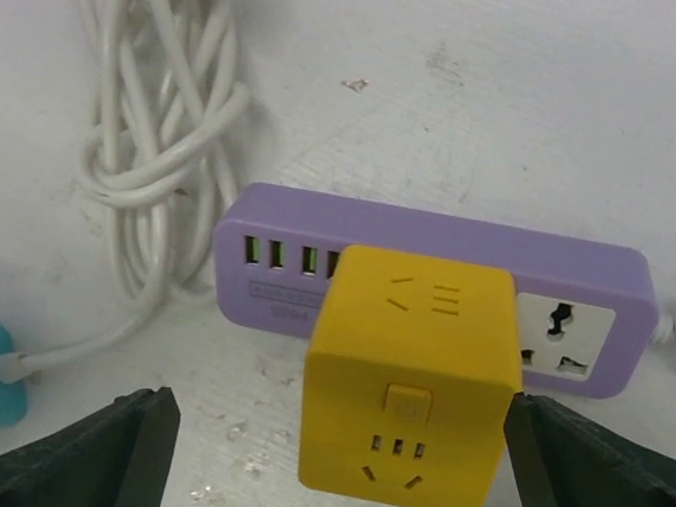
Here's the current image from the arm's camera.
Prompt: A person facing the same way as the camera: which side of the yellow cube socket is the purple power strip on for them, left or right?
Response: left

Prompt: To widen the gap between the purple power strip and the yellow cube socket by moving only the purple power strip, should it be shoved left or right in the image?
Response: left

